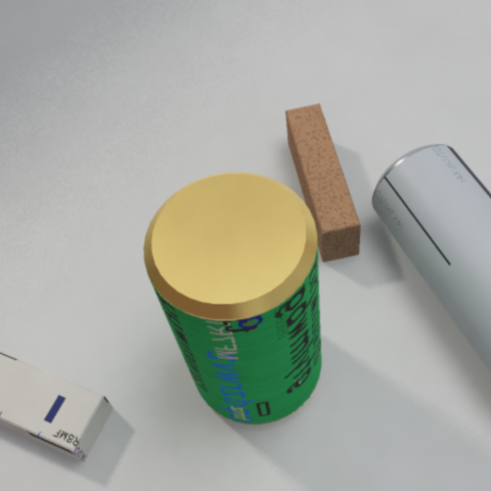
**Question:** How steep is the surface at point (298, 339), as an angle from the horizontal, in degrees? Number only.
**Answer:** 90

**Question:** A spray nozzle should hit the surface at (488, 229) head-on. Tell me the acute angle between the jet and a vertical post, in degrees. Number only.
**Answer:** 5

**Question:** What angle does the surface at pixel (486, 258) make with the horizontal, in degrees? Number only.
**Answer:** 16

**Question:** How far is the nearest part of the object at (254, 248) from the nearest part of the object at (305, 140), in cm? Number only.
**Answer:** 3.6

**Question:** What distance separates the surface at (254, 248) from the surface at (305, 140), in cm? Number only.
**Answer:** 15.9

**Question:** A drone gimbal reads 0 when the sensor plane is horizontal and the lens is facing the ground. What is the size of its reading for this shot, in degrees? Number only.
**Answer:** 33

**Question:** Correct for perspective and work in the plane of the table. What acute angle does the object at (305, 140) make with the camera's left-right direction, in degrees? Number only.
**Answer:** 79

